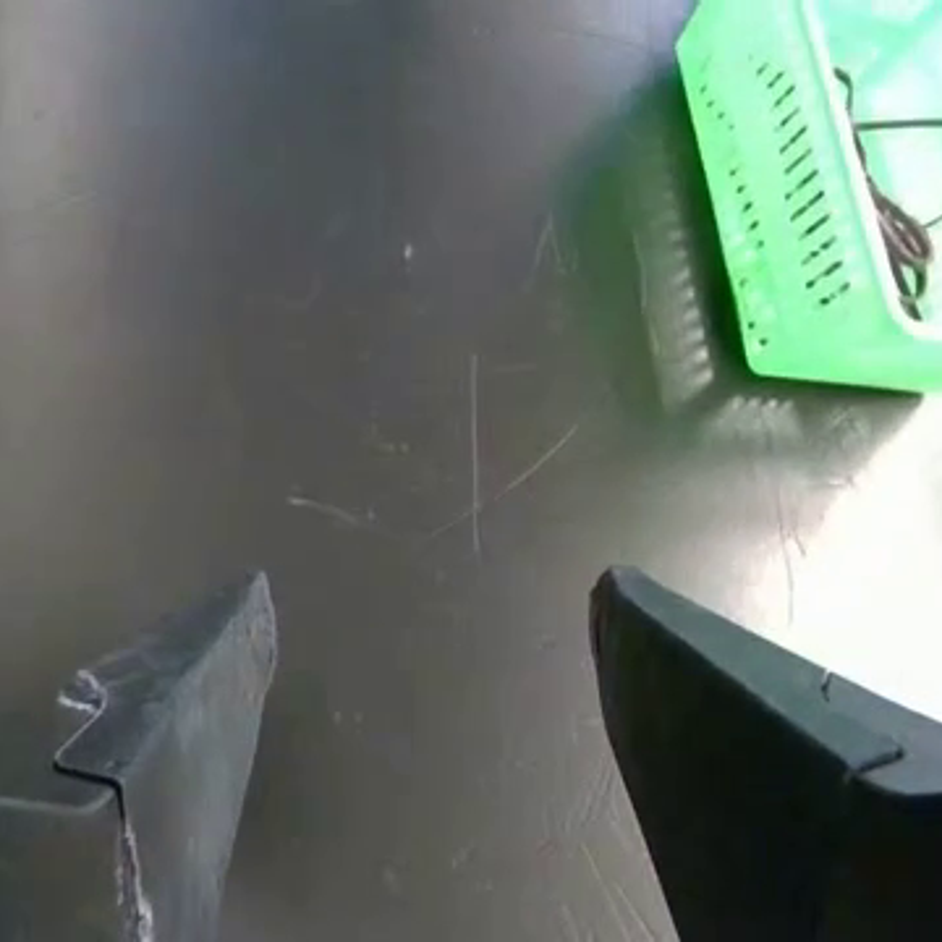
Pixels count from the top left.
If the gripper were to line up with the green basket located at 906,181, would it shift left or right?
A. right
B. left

A. right

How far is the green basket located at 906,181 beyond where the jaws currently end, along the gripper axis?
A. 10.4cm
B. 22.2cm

B. 22.2cm

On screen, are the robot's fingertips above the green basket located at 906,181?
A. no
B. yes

A. no

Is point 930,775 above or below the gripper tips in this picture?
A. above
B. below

B. below

